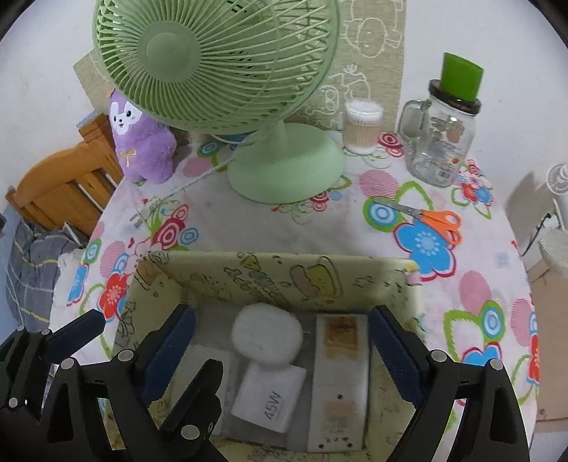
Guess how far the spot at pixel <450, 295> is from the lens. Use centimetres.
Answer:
19.6
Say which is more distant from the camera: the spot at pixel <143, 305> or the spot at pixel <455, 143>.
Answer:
spot at pixel <455, 143>
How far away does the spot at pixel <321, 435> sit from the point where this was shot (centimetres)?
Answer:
12.3
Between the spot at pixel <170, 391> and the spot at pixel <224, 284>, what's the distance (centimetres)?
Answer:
11.3
